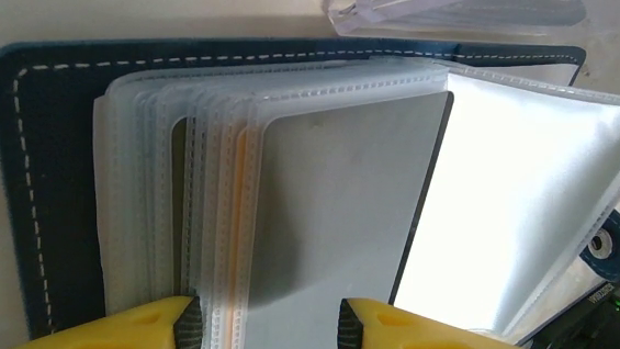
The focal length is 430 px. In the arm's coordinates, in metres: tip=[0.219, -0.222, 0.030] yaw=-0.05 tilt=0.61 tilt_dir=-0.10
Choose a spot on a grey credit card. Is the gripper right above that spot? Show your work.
Grey credit card: at (344, 222)
Where the gripper would land: (266, 315)
Gap right in the image ≈ 0.021 m
Gap up in the image ≈ 0.016 m
Image right, in the arm's axes = (cos(yaw), sin(yaw)) = (cos(-0.05), sin(-0.05)) = (0.999, -0.050)
Image up, in the arm's axes = (-sin(yaw), cos(yaw)) = (0.050, 0.999)
Move = gap right × image right + gap up × image up = 0.021 × (0.999, -0.050) + 0.016 × (0.050, 0.999) = (0.022, 0.015) m
Target = tip + move = (0.219, -0.222) + (0.022, 0.015) = (0.241, -0.207) m
Length of the move = √(0.022² + 0.015²) = 0.027 m
Lined up (within 0.02 m)? 0.027 ≥ 0.02, so no
